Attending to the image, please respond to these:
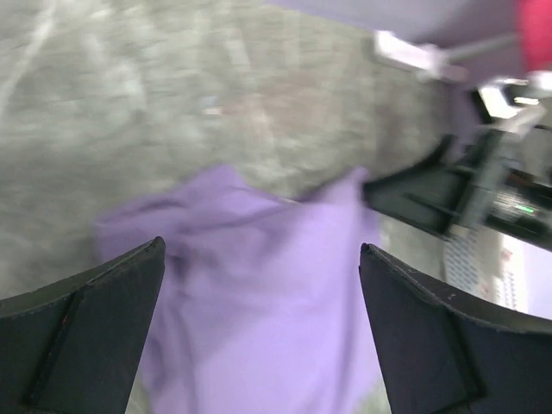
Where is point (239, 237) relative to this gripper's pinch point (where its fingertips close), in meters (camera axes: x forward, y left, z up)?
(0.110, 0.021, -0.004)

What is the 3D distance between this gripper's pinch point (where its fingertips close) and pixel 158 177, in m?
0.11

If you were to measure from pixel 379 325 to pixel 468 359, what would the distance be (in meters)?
0.06

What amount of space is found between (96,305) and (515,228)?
0.35 m

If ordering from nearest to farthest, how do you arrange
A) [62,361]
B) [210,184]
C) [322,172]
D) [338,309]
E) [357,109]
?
[62,361] → [210,184] → [338,309] → [322,172] → [357,109]

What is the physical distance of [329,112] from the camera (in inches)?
14.51

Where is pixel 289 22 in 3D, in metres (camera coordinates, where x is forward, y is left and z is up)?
(0.326, -0.014, 0.181)

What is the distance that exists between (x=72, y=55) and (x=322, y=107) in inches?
9.37

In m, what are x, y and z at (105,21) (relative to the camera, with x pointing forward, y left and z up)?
(0.202, 0.102, 0.114)

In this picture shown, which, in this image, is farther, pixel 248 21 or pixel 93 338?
pixel 248 21

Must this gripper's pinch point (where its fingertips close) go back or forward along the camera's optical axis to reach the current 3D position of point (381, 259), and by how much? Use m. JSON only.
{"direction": "back", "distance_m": 0.029}

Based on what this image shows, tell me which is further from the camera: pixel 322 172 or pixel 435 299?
pixel 322 172

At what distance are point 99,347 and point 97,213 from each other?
0.384 ft

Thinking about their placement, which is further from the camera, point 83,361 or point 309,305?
point 309,305

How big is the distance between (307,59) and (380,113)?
6.29 inches

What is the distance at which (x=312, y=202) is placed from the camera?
0.31 m

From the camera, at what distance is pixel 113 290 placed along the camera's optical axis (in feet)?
0.34

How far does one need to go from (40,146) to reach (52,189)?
2.3 cm

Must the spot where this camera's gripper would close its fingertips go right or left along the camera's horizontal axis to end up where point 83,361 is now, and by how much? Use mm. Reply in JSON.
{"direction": "left", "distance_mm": 44}

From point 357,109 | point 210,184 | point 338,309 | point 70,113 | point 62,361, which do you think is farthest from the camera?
point 357,109

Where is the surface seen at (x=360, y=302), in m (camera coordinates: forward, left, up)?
(0.349, -0.088, -0.096)

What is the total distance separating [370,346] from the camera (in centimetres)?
36.7

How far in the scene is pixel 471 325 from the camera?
65mm

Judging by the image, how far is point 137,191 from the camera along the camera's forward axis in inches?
8.30

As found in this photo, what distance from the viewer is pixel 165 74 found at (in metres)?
0.23

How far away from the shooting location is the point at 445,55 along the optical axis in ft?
1.76

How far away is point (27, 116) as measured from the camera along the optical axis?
6.73 inches
